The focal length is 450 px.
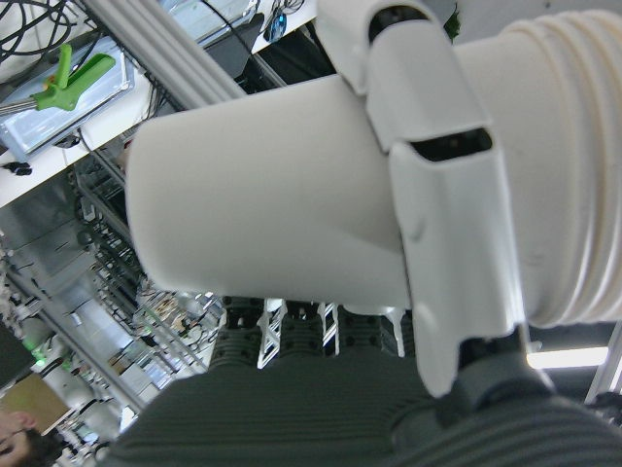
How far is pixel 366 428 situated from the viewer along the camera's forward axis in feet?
0.27

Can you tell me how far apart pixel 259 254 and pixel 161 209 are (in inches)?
1.03

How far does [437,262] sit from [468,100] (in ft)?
0.08

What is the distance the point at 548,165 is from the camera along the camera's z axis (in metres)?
0.09

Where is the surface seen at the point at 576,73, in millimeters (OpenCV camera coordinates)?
(50, -31, 85)

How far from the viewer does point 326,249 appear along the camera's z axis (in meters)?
0.10

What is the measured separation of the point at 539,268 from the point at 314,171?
0.169ft

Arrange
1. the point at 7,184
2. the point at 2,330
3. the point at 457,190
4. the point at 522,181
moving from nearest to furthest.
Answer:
1. the point at 457,190
2. the point at 522,181
3. the point at 2,330
4. the point at 7,184

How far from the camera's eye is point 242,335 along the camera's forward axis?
5.96 inches

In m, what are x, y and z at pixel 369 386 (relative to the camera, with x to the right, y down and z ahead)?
(0.012, 0.032, 0.098)

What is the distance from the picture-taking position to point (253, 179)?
9.9 cm

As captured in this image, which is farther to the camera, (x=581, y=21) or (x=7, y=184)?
(x=7, y=184)

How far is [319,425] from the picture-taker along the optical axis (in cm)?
8.4

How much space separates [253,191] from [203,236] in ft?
0.06

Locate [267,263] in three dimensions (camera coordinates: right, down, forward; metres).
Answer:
(-0.011, 0.006, 0.108)

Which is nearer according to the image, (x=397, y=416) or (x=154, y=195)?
(x=397, y=416)

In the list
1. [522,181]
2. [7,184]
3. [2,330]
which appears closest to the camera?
[522,181]

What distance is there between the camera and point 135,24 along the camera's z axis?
1.630 ft

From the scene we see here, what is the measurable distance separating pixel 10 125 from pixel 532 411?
92.3 cm

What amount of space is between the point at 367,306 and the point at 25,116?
33.90 inches

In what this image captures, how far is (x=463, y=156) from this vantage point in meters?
0.07

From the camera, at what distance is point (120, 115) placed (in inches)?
43.78

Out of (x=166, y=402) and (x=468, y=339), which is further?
(x=166, y=402)
